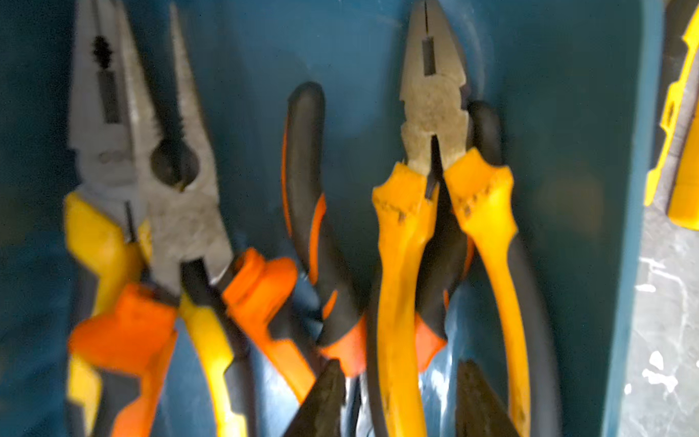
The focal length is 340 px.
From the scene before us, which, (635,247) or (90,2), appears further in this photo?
(90,2)

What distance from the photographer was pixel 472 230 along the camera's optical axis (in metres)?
0.099

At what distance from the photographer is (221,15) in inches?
4.54

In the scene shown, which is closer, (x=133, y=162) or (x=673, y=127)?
(x=133, y=162)

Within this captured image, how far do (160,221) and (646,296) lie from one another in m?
0.209

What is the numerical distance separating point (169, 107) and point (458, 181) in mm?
91

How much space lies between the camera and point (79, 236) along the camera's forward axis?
0.357 feet

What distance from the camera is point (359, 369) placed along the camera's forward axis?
11.7cm

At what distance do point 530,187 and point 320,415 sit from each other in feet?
0.293

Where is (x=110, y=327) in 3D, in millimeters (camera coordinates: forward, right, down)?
(99, -59, 25)

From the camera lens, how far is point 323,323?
117 millimetres

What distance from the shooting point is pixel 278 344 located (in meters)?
0.114

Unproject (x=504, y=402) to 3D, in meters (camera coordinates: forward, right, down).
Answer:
(0.109, 0.050, 0.055)

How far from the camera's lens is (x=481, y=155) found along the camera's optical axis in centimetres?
10.9

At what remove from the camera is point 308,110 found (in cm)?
10.7

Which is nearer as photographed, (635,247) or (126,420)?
(635,247)

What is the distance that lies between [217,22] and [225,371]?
107 mm

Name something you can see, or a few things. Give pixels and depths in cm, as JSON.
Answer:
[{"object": "yellow-handled pliers", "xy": [433, 99], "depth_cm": 10.8}]
